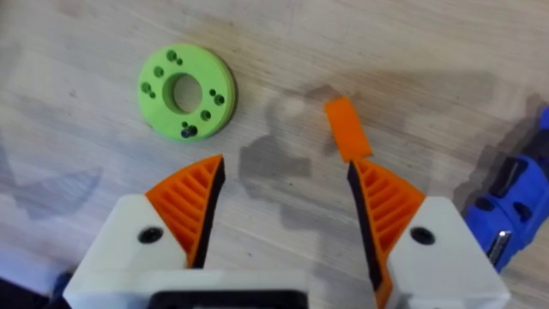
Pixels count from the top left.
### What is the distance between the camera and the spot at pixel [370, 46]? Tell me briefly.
It's 10.9 inches away.

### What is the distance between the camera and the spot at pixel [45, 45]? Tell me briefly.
It's 12.1 inches away.

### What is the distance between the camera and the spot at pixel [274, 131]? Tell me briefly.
It's 11.8 inches away.

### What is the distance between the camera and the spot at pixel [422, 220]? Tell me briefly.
It's 4.8 inches away.

